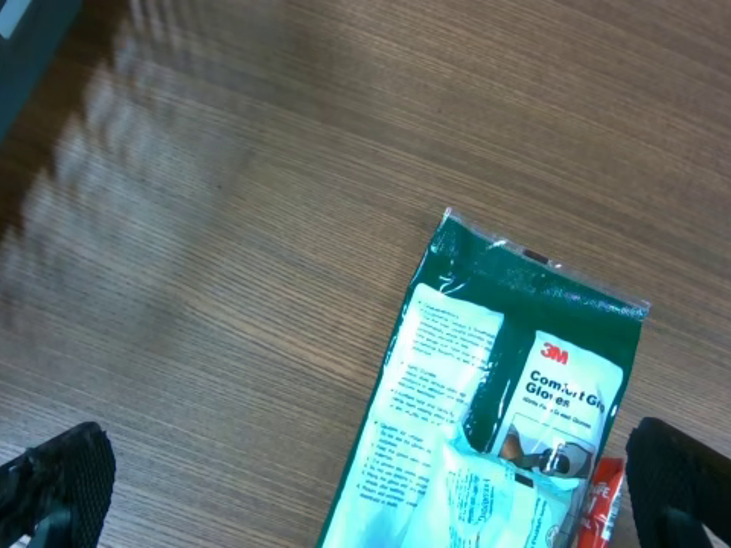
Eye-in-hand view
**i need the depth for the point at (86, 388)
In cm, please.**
Around 26cm

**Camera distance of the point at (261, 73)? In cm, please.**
Around 30cm

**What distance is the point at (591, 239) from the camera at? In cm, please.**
Around 30cm

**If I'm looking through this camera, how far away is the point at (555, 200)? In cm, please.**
Around 30cm

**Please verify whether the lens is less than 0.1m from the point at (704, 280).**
No

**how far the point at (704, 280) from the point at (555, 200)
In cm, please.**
Around 11cm

